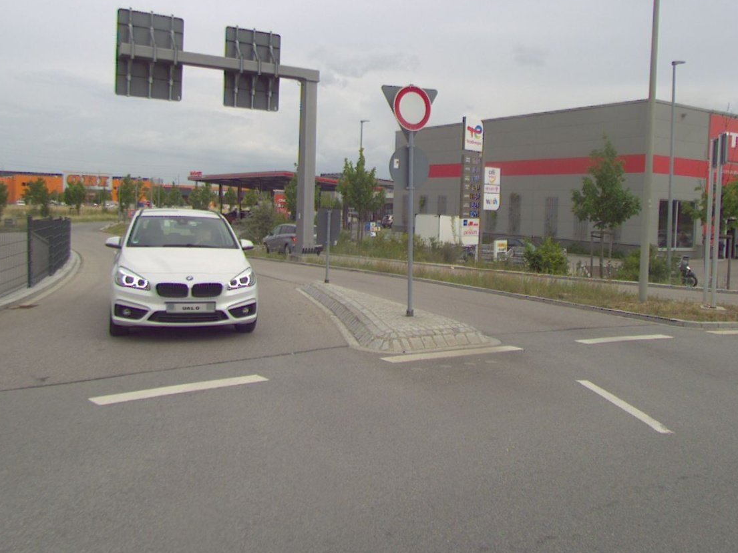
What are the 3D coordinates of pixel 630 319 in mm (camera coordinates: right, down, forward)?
(4068, 641, 10506)

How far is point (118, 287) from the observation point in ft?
24.9

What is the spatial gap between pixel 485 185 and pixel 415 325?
2223cm

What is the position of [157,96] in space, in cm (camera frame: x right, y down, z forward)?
(-783, -641, 2393)

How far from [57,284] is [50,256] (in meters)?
1.85

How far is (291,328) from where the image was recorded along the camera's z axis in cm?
874

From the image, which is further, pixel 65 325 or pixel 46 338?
pixel 65 325

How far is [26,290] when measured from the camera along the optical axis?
1114 cm

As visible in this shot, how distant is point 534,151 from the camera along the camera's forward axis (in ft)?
148

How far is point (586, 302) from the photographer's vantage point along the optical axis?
12505mm

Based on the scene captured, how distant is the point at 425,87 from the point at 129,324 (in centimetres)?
481

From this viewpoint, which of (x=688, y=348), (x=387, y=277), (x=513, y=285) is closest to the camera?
(x=688, y=348)

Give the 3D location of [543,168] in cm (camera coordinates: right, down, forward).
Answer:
(1169, -703, 4447)

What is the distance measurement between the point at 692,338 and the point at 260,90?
67.6 ft

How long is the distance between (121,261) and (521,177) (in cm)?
4124

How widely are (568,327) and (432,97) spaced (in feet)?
12.0

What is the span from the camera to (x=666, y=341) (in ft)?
27.9

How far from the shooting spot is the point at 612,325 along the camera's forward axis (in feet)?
32.3

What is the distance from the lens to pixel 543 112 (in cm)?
4424

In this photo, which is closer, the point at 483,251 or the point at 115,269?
the point at 115,269

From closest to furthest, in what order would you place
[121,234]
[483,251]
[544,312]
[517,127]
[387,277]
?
[121,234]
[544,312]
[387,277]
[483,251]
[517,127]

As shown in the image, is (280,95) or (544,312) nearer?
(544,312)

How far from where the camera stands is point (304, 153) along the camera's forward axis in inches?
1036
